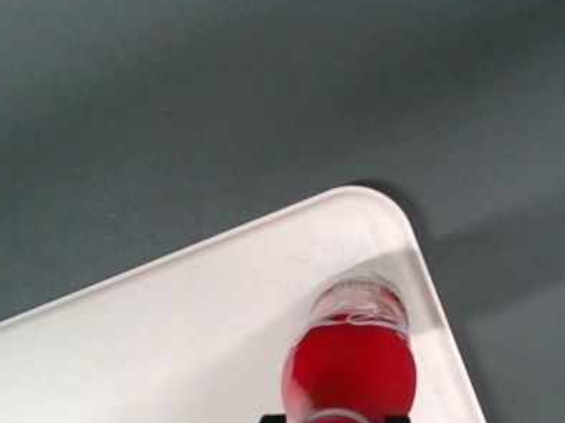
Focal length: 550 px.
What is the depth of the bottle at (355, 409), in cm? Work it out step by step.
Physical size ≈ 4.1 cm
Edge pixels: (284, 408), (407, 410)
Size in pixels = √((407 − 284)² + (410 − 408)²) = 123 px
Distance from the camera = focal length × physical size / size in pixels = 550 × 4.1 / 123 = 18.3 cm
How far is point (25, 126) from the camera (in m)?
0.312
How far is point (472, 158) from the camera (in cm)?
31.0
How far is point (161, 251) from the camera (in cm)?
32.6
